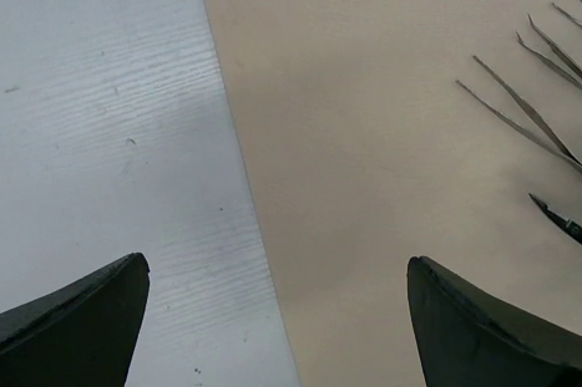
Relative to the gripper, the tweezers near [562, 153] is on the right.
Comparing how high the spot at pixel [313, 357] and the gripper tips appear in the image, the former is lower.
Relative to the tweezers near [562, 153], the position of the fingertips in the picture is lower.
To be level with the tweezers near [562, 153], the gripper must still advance 17.9 centimeters.
